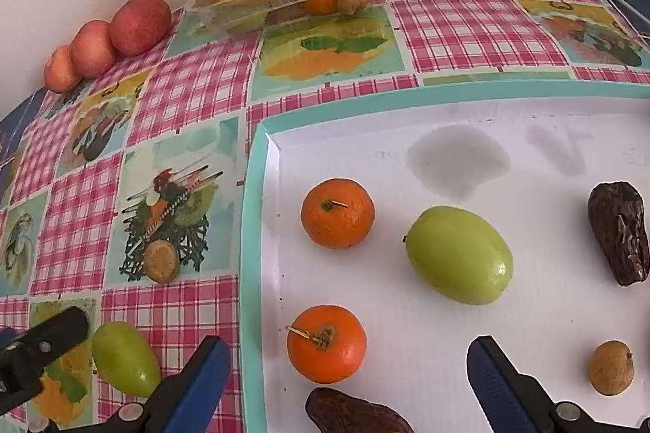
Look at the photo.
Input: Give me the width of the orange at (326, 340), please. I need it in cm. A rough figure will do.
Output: My estimate is 4 cm.
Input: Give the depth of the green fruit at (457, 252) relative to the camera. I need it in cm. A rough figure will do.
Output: Close to 14 cm.
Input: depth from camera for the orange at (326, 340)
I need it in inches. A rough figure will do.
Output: 6 in.
